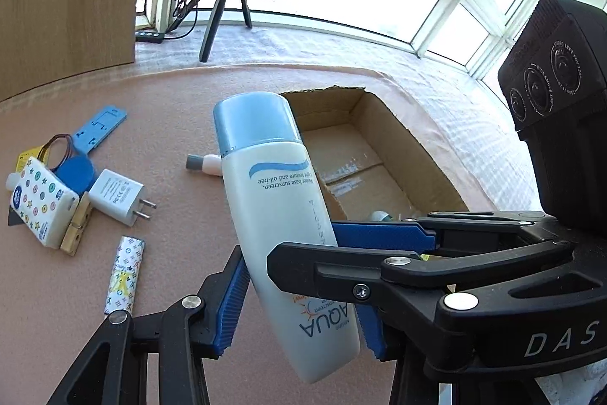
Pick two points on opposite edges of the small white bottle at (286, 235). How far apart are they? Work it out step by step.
Actual size ≈ 4.1 cm
Edge pixels: (241, 249), (330, 222)
Size in the image = √((330 − 241)² + (249 − 222)²) = 93 px
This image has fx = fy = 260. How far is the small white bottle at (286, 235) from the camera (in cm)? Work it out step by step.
Depth = focal length × actual size / size in the image = 260 × 4.1 / 93 = 11.5 cm
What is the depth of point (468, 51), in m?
1.115
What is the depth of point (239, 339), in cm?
17.2
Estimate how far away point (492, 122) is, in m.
0.816
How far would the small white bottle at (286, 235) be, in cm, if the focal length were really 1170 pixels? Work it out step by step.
Depth = focal length × actual size / size in the image = 1170 × 4.1 / 93 = 51.6 cm
